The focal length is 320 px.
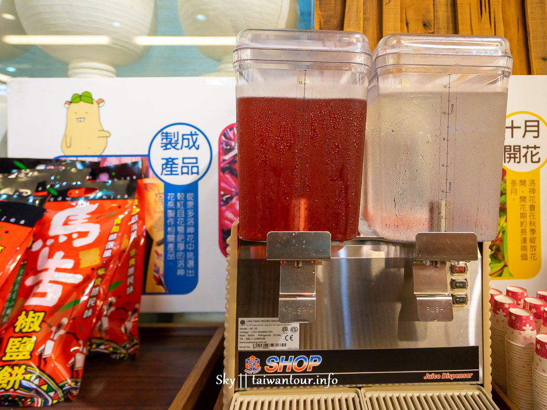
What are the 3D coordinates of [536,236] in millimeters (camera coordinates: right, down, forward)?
(1039, 125, 1239)

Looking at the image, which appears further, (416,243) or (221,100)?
(221,100)

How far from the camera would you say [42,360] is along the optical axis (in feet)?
2.74

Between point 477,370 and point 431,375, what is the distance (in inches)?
4.2

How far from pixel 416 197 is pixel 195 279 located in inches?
35.9

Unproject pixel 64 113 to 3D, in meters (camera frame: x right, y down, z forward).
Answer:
(-0.84, -0.37, 1.28)

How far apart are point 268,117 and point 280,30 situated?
189 mm

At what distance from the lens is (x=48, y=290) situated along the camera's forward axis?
2.96ft

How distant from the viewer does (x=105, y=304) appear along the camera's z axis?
1021 millimetres

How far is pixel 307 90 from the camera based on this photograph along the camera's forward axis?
635 mm

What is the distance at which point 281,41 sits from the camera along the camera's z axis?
25.4 inches

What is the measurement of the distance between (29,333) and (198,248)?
0.57m

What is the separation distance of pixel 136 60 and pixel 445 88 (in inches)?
48.0

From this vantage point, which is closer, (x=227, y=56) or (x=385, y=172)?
(x=385, y=172)

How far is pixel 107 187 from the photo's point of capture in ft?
3.65

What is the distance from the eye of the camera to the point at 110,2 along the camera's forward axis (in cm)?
125

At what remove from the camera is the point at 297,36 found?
2.12 ft

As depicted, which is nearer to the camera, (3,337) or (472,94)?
(472,94)

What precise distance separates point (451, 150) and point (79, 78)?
138 centimetres

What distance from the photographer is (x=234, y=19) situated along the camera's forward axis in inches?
50.3

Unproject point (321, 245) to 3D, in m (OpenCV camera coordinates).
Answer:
(0.09, 0.08, 0.60)

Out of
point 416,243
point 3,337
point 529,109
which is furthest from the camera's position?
point 529,109

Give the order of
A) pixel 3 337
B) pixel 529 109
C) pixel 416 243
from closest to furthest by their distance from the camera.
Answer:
1. pixel 416 243
2. pixel 3 337
3. pixel 529 109
